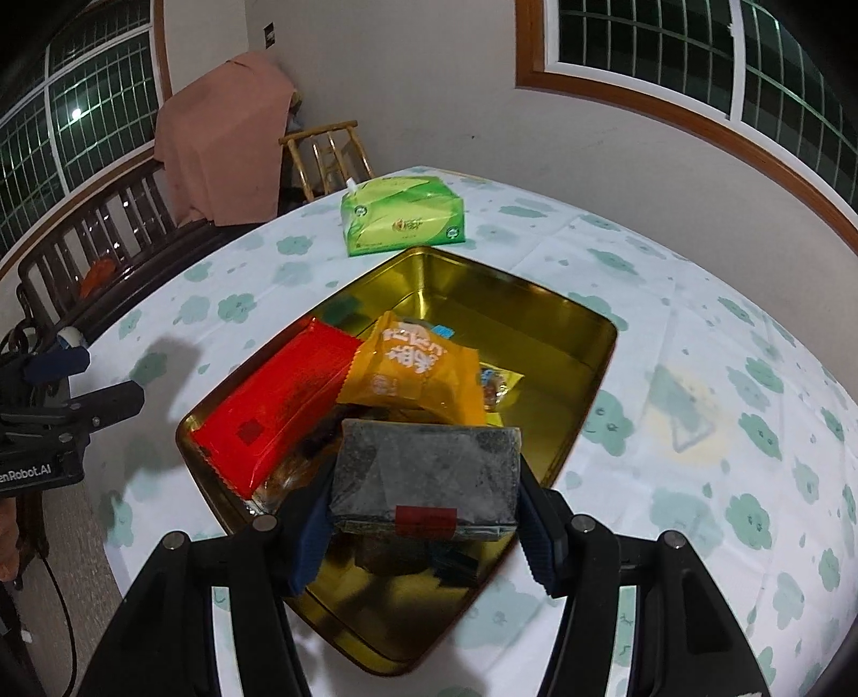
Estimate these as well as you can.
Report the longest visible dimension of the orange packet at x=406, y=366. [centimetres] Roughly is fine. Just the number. 7
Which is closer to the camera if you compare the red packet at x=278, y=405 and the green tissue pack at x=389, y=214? red packet
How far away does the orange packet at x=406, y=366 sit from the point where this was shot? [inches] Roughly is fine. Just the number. 7
